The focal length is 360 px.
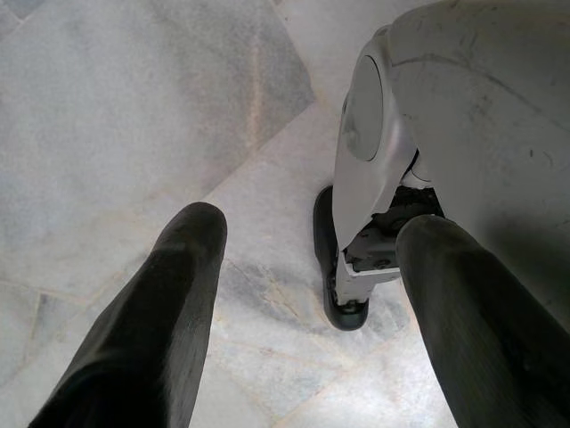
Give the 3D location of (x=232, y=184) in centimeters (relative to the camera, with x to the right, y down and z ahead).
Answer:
(-7.8, -4.2, 52.3)

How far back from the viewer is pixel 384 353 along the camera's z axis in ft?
1.794

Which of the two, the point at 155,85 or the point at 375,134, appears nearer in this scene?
the point at 375,134

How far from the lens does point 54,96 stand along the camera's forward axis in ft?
1.676

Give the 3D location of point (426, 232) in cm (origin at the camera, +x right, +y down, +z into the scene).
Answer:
(3.6, 0.5, 9.3)

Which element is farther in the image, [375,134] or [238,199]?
[238,199]

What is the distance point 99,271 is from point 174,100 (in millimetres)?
275

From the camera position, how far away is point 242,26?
0.497m

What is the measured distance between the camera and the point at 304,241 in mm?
533

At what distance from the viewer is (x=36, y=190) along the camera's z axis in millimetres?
526

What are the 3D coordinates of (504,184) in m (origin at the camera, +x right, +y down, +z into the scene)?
(0.057, -0.008, 0.094)

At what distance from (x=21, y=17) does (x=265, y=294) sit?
516 millimetres

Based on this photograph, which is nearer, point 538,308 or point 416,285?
point 538,308

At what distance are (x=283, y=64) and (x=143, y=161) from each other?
0.791 feet

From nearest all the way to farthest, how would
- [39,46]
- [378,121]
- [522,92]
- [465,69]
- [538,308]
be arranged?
[538,308], [522,92], [465,69], [378,121], [39,46]

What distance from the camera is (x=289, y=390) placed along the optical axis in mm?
555

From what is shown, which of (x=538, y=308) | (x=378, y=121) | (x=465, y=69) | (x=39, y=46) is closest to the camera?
(x=538, y=308)

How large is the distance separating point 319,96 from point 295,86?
1.44 inches

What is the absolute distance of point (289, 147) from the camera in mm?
515

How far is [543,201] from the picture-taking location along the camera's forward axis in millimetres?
82

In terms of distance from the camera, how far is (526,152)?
0.285 feet

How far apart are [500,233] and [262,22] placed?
48.8cm

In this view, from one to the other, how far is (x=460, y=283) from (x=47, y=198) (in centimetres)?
59.6
